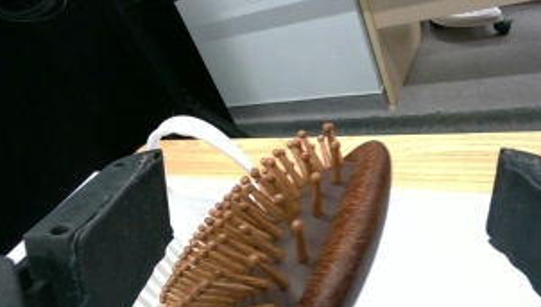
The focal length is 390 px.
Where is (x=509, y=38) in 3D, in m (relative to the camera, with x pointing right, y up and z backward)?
(0.975, 0.468, -1.509)

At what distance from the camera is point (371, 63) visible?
4.615ft

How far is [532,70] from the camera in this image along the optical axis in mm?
1300

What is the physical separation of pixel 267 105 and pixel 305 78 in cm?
25.1

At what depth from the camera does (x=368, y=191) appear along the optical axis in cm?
11.2

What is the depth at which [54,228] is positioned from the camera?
0.070 m

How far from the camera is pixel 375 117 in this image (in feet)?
4.829

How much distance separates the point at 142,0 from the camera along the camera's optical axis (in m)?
1.313

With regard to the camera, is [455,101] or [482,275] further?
[455,101]

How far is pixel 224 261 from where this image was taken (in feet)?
0.309

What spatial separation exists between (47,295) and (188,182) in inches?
15.75

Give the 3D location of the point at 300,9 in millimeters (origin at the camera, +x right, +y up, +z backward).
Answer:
(108, 514, -1377)

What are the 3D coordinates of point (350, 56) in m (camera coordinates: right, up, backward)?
(0.298, 0.360, -1.423)

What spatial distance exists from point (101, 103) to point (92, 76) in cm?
9.9

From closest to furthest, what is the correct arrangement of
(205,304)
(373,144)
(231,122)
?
(205,304), (373,144), (231,122)

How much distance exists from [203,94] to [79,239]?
1507 mm

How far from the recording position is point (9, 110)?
1233mm

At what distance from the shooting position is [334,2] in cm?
130.7

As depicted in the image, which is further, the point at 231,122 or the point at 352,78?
the point at 231,122

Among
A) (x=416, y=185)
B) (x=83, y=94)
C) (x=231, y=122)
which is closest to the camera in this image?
(x=416, y=185)

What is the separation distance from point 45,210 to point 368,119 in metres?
1.172

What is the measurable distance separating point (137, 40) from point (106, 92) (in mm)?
226

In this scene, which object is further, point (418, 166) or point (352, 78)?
point (352, 78)
